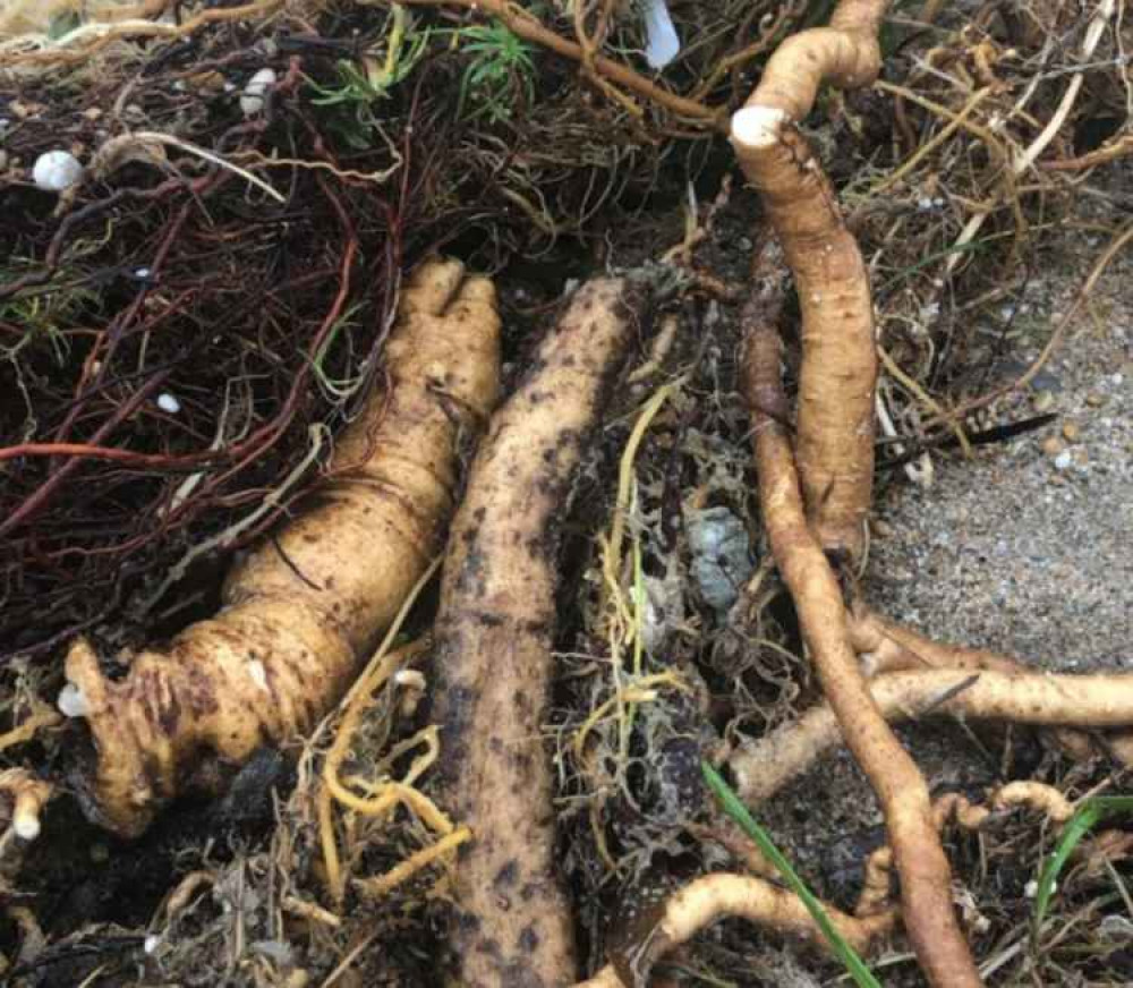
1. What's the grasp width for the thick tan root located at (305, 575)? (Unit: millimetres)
37mm
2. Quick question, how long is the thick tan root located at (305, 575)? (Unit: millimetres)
165mm
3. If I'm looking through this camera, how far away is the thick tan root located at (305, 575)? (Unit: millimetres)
512mm
